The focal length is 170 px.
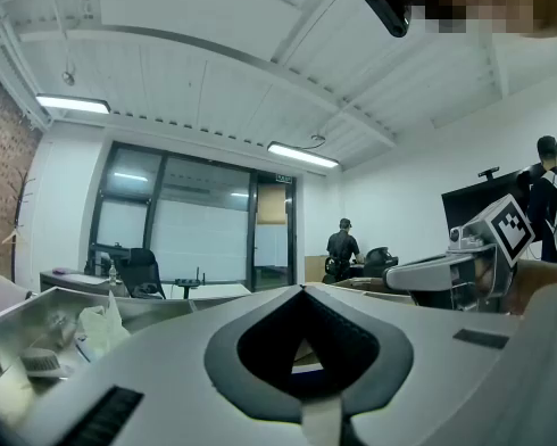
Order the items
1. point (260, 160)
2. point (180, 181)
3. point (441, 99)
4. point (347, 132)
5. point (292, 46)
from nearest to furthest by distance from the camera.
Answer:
point (292, 46) < point (441, 99) < point (347, 132) < point (180, 181) < point (260, 160)

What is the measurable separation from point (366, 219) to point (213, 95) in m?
3.267

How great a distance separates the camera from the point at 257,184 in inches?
136.67

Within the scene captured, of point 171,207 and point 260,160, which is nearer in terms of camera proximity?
point 171,207

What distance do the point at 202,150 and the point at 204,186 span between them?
630 mm

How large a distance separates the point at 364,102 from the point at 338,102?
0.416 m

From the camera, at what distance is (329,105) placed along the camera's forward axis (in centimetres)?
171.6

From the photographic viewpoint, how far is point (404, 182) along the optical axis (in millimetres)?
2325

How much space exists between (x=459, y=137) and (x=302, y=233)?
3.306 metres

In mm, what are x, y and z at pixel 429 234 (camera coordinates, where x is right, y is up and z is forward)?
(2227, -250, 1995)

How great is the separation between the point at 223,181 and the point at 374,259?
2.807m

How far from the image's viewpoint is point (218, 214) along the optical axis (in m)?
3.080

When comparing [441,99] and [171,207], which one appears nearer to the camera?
[441,99]

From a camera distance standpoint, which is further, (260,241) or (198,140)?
(260,241)

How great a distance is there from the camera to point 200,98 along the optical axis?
185.8 centimetres

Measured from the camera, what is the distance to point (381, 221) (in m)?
2.751

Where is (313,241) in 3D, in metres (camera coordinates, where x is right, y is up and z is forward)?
(0.742, -0.416, 3.667)

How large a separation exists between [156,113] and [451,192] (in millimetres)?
4261

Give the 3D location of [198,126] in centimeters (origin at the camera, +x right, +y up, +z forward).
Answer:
(-136.8, 152.7, 247.9)

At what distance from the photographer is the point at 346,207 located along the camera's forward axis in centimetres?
352.9

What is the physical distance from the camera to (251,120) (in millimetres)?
2334

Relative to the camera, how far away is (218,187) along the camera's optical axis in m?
3.108

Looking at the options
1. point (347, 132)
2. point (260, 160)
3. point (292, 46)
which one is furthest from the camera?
point (260, 160)
